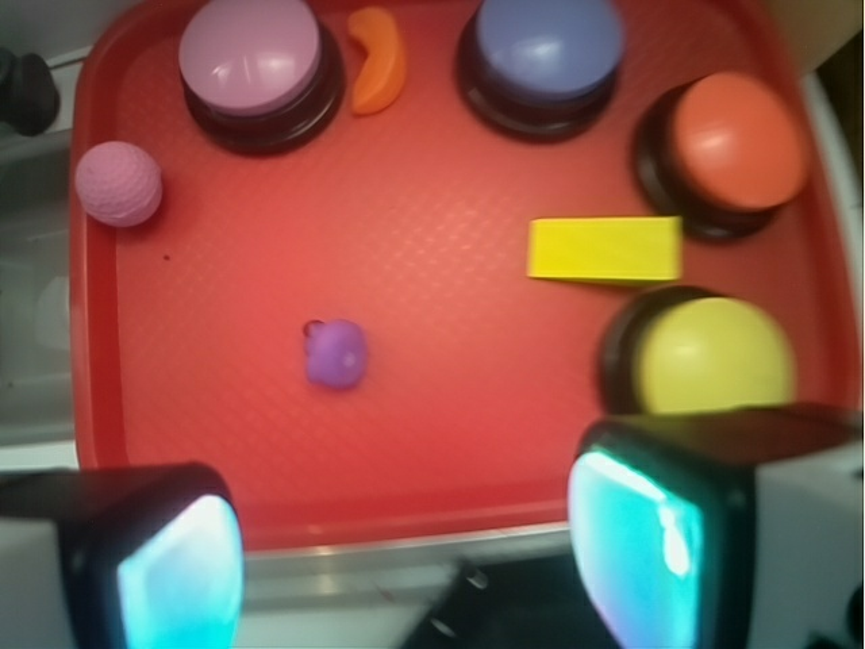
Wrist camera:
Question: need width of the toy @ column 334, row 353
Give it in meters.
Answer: Approximately 0.028 meters.

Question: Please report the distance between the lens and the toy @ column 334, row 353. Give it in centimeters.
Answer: Approximately 20.1 centimeters.

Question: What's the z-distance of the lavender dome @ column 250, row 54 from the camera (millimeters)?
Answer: Approximately 205 millimeters.

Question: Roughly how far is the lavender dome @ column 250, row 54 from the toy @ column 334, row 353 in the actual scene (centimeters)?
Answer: Approximately 14.8 centimeters.

